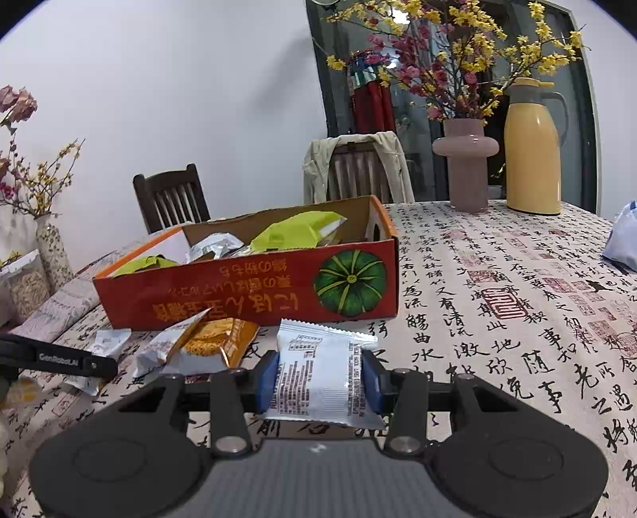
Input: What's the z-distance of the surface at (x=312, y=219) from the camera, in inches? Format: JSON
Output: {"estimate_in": 10.6}
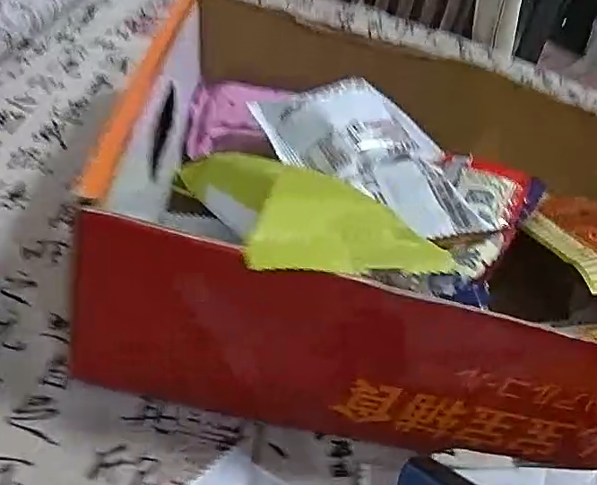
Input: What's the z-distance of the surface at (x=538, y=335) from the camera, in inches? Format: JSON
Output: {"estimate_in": 7.2}
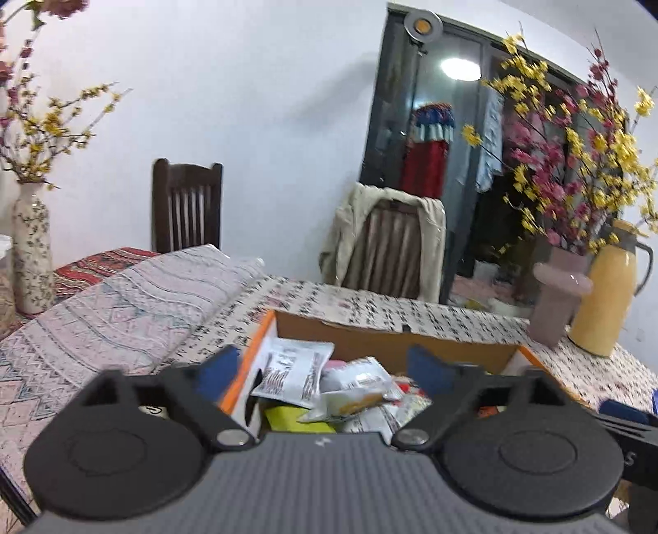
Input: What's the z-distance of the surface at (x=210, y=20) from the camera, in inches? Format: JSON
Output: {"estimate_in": 28.3}
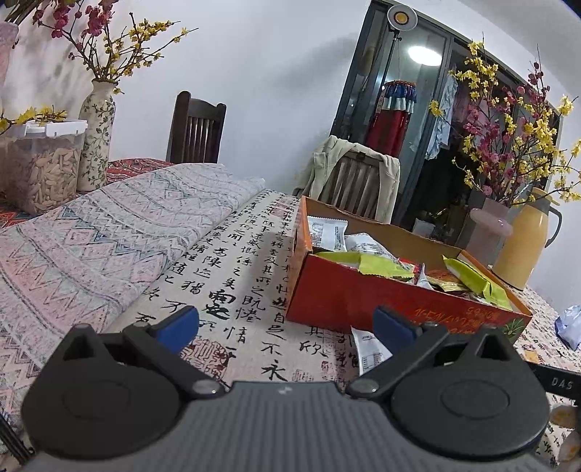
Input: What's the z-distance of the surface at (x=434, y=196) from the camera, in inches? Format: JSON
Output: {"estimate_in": 117.9}
